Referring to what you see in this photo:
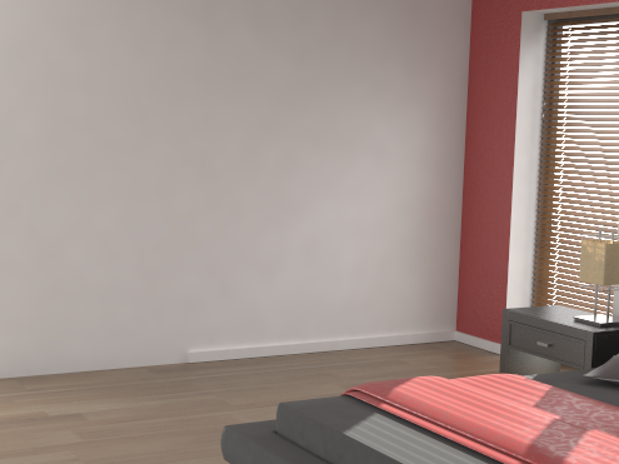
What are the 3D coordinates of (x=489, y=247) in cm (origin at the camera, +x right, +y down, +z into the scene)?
(114, 9, 697)

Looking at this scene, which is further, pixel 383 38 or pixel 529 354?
pixel 383 38

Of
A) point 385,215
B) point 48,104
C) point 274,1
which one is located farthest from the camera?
point 385,215

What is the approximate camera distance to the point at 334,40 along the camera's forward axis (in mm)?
6620

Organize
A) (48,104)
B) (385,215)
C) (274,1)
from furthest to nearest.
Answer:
(385,215) → (274,1) → (48,104)

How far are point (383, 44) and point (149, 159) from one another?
1.66 metres

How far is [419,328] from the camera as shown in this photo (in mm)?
7145

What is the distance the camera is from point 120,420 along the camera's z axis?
201 inches

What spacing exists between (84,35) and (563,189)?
291cm

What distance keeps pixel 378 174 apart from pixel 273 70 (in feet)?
3.15

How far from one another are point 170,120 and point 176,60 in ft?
1.09

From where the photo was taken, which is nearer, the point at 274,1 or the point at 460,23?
the point at 274,1

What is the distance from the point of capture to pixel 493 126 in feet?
22.7

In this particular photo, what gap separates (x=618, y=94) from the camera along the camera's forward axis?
622 centimetres

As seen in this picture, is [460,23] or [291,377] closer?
[291,377]

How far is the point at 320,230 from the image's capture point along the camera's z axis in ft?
22.0

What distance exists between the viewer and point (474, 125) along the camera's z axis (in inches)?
279

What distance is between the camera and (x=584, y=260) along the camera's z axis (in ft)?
18.6

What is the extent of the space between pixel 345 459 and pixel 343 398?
55 centimetres

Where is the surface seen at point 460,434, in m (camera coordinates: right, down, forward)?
(0.53, 0.71, 3.87)

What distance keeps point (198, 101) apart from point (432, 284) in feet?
6.56

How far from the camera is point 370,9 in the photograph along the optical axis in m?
6.72

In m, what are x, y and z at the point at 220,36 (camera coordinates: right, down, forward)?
(-0.50, -1.10, 6.26)
